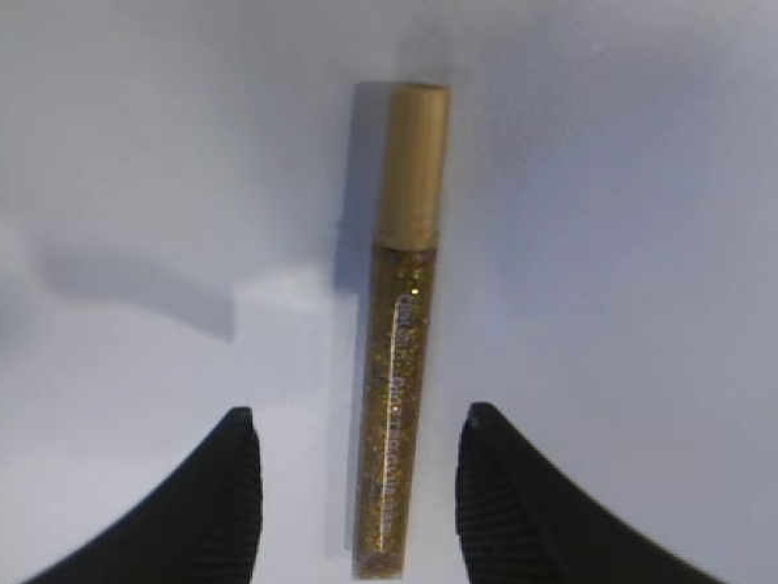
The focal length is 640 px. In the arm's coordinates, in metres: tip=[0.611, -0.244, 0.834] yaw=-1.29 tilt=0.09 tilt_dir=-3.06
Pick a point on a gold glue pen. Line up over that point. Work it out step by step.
Gold glue pen: pixel (392, 334)
Where the gripper would land: (356, 322)
Gap right in the picture ≈ 0.008 m
Gap up in the picture ≈ 0.002 m
Picture right, in the arm's axes = (cos(yaw), sin(yaw)) = (cos(-1.29), sin(-1.29)) = (0.277, -0.961)
Picture up, in the arm's axes = (-sin(yaw), cos(yaw)) = (0.961, 0.277)
Move = gap right × picture right + gap up × picture up = 0.008 × (0.277, -0.961) + 0.002 × (0.961, 0.277) = (0.004, -0.007) m
Target = tip + move = (0.611, -0.244) + (0.004, -0.007) = (0.615, -0.251) m
Distance to move = √(0.004² + (-0.007)²) = 0.008 m
Already lined up (within 0.02 m)? 0.008 < 0.02, so yes
